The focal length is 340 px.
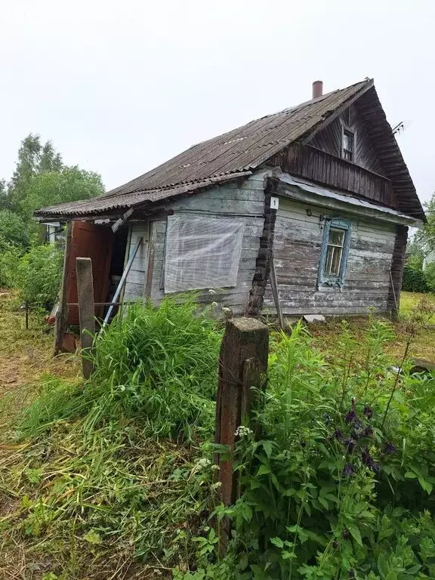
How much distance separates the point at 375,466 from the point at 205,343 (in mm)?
1996

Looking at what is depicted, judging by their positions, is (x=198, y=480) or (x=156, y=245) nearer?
(x=198, y=480)

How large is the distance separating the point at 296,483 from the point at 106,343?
2173mm

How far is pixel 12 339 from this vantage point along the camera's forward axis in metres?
5.95

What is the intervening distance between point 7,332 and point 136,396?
483cm

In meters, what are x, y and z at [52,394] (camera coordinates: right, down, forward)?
(-1.52, 0.96, 3.12)

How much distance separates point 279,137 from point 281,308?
3.86 m

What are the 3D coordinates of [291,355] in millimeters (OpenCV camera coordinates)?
(418, 371, 1925)

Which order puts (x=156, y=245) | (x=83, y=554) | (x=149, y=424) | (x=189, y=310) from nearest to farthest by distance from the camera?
(x=83, y=554)
(x=149, y=424)
(x=189, y=310)
(x=156, y=245)

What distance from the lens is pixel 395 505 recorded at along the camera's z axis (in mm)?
1658

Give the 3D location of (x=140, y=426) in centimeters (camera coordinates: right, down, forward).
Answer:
(-61, 108, 268)

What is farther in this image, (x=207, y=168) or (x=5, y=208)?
(x=5, y=208)

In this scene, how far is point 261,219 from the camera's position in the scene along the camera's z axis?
719 centimetres

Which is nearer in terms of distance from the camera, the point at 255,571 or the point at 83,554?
the point at 255,571

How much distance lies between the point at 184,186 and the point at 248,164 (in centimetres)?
142

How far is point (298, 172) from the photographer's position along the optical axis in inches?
303

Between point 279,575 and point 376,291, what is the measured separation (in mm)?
10432

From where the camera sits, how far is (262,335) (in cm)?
165

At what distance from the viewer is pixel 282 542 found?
1.31 metres

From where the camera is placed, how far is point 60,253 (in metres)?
7.79

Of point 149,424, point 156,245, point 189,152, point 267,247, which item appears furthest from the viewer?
point 189,152

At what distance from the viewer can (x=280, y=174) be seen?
23.4 ft

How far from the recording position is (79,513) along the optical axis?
210 centimetres
